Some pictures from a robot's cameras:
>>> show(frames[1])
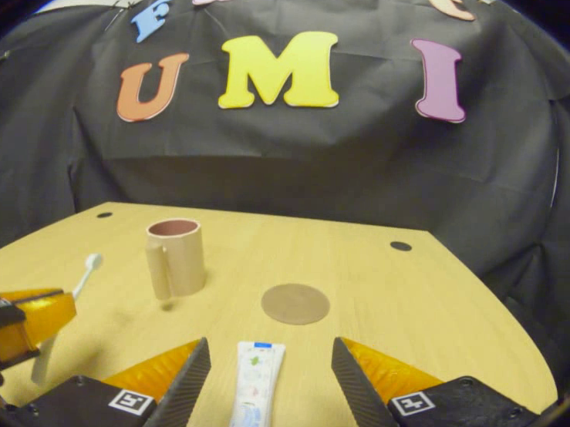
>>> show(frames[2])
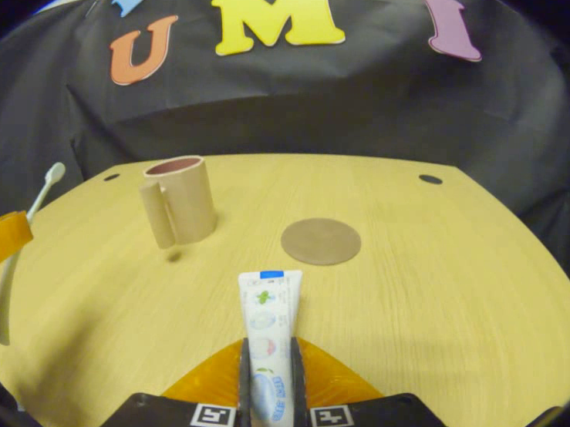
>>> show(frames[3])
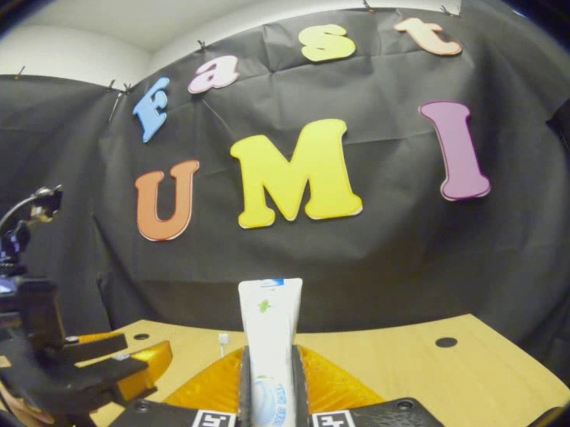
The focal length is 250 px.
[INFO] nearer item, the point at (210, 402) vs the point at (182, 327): point at (210, 402)
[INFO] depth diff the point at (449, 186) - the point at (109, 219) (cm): -40.7
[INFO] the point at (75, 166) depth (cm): 89.7
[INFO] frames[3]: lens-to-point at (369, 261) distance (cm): 58.8
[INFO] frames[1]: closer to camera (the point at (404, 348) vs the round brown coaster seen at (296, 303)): point at (404, 348)
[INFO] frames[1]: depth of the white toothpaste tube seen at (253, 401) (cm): 14.5
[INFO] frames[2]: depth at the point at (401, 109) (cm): 50.7
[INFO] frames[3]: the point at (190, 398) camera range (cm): 6.7
